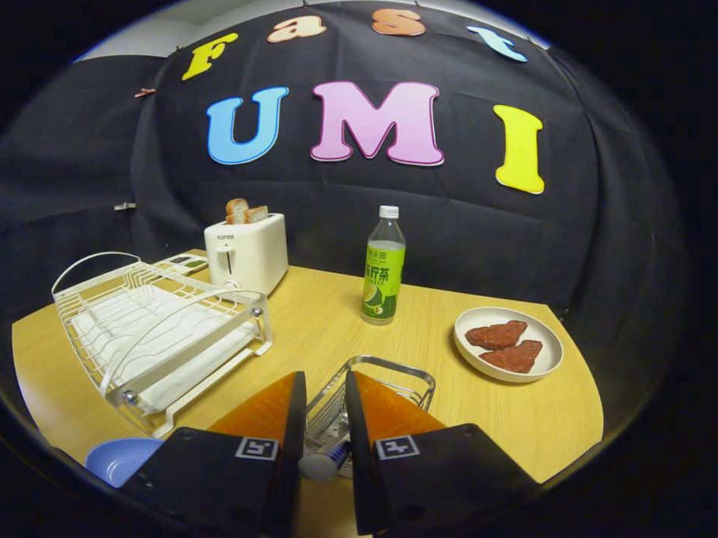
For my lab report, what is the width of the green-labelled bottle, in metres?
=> The true width of the green-labelled bottle is 0.055 m.
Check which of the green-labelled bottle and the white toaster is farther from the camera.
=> Of the two, the green-labelled bottle and the white toaster, the farther is the white toaster.
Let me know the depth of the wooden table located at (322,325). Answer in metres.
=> The camera sees the wooden table at a depth of 0.400 m.
